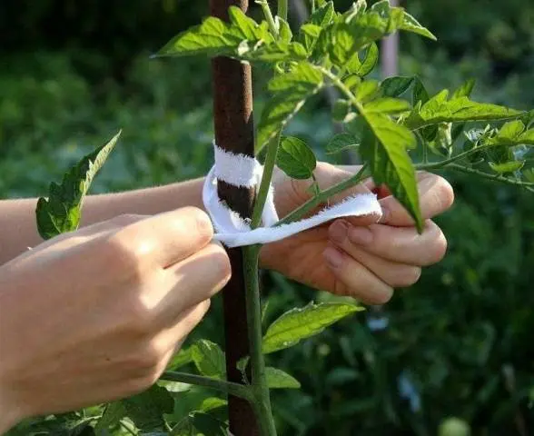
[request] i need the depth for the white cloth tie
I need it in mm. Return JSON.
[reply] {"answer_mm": 999}
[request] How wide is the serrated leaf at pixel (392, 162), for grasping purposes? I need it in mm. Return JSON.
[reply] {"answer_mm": 29}
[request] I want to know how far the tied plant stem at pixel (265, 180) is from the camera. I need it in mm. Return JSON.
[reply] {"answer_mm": 999}
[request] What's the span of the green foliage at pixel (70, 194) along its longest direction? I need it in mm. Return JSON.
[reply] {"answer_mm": 85}
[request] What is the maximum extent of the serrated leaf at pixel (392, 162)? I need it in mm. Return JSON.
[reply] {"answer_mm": 72}
